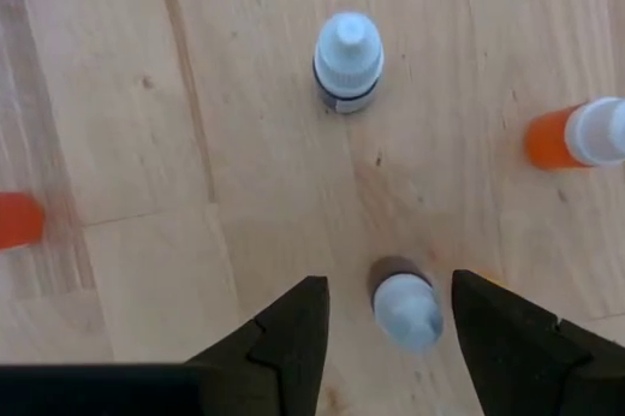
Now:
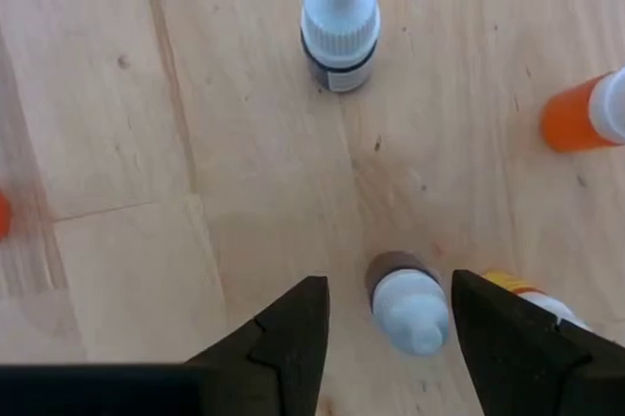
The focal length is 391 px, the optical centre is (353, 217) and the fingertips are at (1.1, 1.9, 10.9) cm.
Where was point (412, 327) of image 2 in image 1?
[410, 326]
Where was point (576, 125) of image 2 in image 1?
[554, 147]
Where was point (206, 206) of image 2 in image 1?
[221, 212]
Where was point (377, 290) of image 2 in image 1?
[378, 292]
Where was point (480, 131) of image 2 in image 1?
[471, 149]
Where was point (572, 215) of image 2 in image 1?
[553, 225]
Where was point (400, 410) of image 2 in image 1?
[397, 399]
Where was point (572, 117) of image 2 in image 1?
[551, 140]
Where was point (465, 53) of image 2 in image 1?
[458, 78]
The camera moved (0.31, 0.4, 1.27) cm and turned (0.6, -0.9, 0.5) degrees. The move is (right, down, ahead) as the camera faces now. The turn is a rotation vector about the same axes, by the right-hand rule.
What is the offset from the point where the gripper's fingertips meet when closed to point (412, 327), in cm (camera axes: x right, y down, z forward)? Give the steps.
In image 1: (410, 326)
Lens distortion: small
Corrected for the turn = (410, 326) rotated by (-0.6, 0.9, -0.5) degrees = (417, 330)
Parallax in x = 417 - 412 = 5 px, too small to triangulate
Depth by eye ≈ 8.9 cm
Right of the camera = (x - centre x) × depth / focal length = (412 - 353) × 8.9 / 391 = 1.3 cm
Down from the camera = (y - centre y) × depth / focal length = (327 - 217) × 8.9 / 391 = 2.5 cm
Offset = (right, down, depth) - fingertips = (1.3, 2.5, 8.9) - (1.1, 1.9, 10.9) = (0.2, 0.6, -2.0) cm
Between the fingers? yes
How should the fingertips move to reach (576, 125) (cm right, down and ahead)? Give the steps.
In image 1: (554, 147)
Lens distortion: small
Corrected for the turn = (554, 147) rotated by (-0.6, 0.9, -0.5) degrees = (561, 149)
Parallax in y = 149 - 125 = 24 px
Pixels from centre = 149 - 217 = -68 px
Depth = (focal length × move down - pixels from centre × move ahead) / parallax = (391 × 0.4 - (-68) × 1.27) / 24 = (156.4 - (-86.36)) / 24 = 242.76 / 24 = 10.1 cm
Right of the camera = (x - centre x) × depth / focal length = (576 - 353) × 10.1 / 391 = 5.8 cm
Down from the camera = (y - centre y) × depth / focal length = (125 - 217) × 10.1 / 391 = -2.4 cm
Offset = (right, down, depth) - fingertips = (5.8, -2.4, 10.1) - (1.1, 1.9, 10.9) = (4.7, -4.3, -0.8) cm
Between the fingers? no
